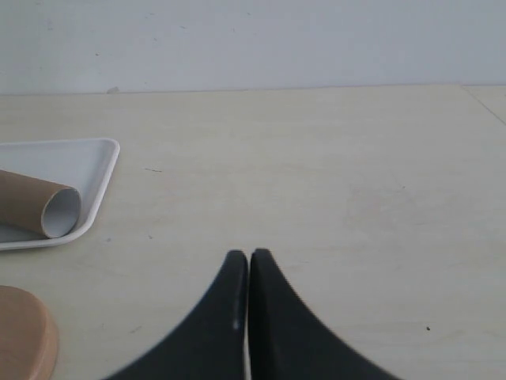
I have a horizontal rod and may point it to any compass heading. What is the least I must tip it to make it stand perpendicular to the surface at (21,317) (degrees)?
88 deg.

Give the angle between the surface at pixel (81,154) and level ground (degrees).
3 deg.

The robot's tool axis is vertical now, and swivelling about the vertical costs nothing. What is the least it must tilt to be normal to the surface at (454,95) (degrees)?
0 deg.

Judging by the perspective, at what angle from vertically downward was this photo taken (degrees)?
53 deg.

